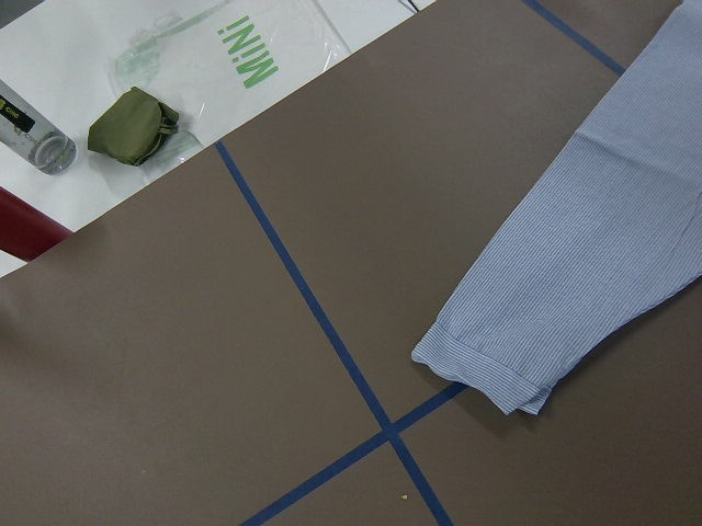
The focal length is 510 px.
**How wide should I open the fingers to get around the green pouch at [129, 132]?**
109 mm

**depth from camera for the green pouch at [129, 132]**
742 mm

